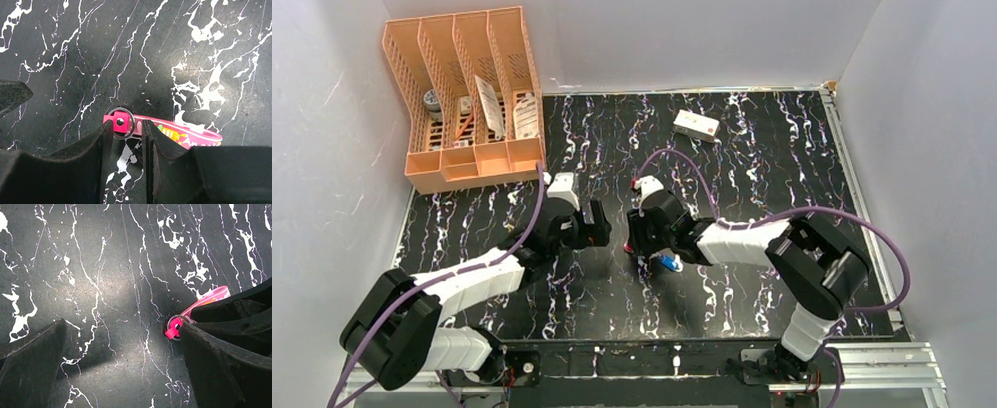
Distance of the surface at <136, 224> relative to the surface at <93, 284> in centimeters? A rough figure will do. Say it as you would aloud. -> Nine centimetres.
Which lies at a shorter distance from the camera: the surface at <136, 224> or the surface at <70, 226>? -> The surface at <70, 226>.
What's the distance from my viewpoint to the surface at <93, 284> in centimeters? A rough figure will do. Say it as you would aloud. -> Twenty centimetres.
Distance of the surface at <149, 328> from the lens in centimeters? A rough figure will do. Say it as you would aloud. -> Twenty-three centimetres.
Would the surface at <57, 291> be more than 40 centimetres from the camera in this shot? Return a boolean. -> False
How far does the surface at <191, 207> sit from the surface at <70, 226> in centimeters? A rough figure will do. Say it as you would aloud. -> Sixteen centimetres.
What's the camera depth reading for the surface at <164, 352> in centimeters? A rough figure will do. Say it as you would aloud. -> Twenty-three centimetres.
